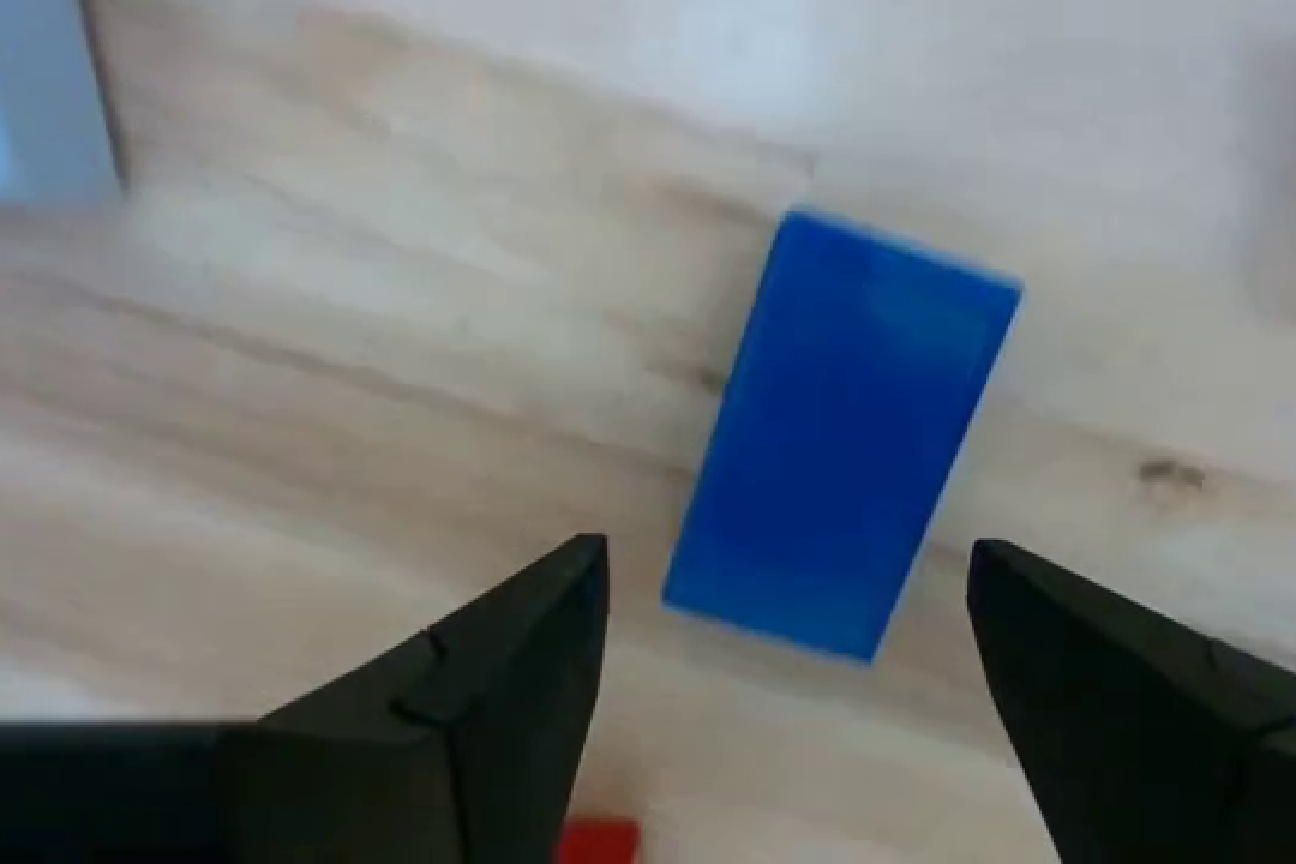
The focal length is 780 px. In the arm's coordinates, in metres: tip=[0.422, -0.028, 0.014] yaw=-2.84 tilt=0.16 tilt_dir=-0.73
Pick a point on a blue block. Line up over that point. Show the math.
Blue block: pixel (838, 433)
Going straight down, the gripper lands at: (793, 545)
Error right in the picture ≈ 0.007 m
Error up in the picture ≈ 0.018 m
Picture right, in the arm's axes = (cos(yaw), sin(yaw)) = (cos(-2.84), sin(-2.84)) = (-0.955, -0.297)
Picture up, in the arm's axes = (-sin(yaw), cos(yaw)) = (0.297, -0.955)
Move = error right * picture right + error up * picture up = 0.007 * (-0.955, -0.297) + 0.018 * (0.297, -0.955) = (-0.001, -0.019) m
Goal = tip + move = (0.422, -0.028) + (-0.001, -0.019) = (0.421, -0.047) m
Distance to move = sqrt((-0.001)^2 + (-0.019)^2) = 0.019 m
Lined up to begin with (within 0.02 m)? 0.019 < 0.02, so yes
